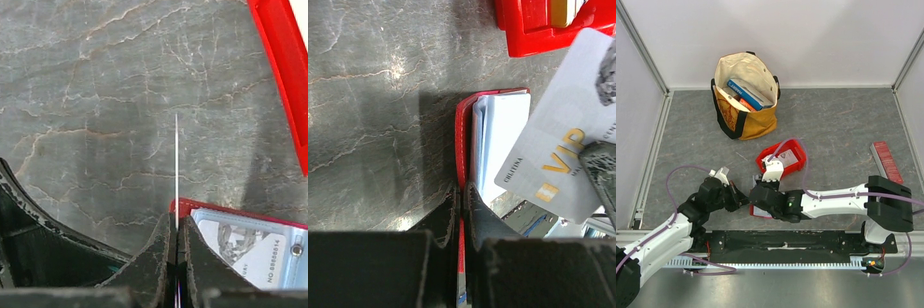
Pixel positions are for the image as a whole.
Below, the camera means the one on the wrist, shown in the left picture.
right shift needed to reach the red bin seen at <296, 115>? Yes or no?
yes
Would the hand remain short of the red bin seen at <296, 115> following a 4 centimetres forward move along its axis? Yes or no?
yes
